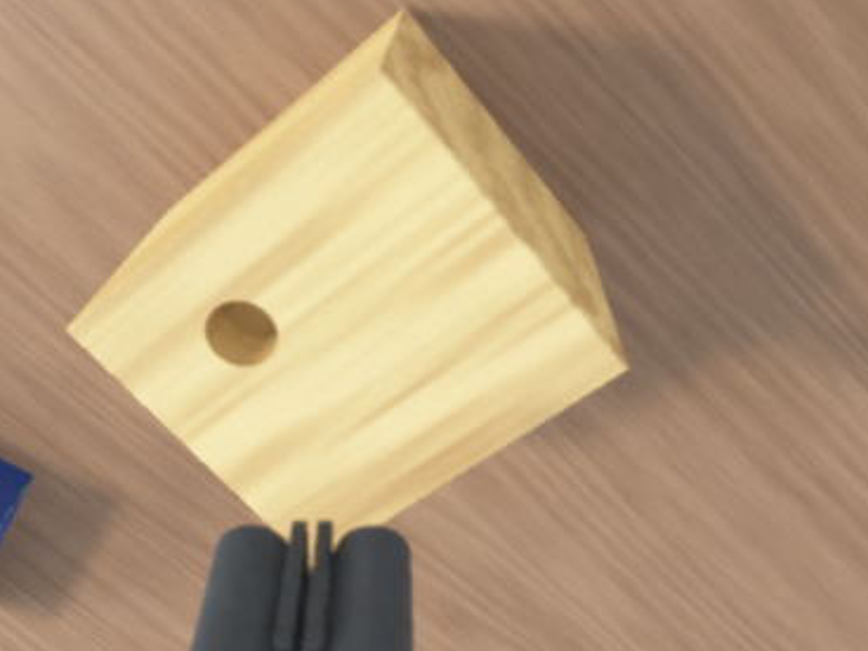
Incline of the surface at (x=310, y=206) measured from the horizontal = 0 degrees
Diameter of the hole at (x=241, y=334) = 1.2 centimeters
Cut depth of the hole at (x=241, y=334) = 1.1 centimeters
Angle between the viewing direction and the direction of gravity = 27 degrees
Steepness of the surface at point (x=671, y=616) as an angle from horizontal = 0 degrees
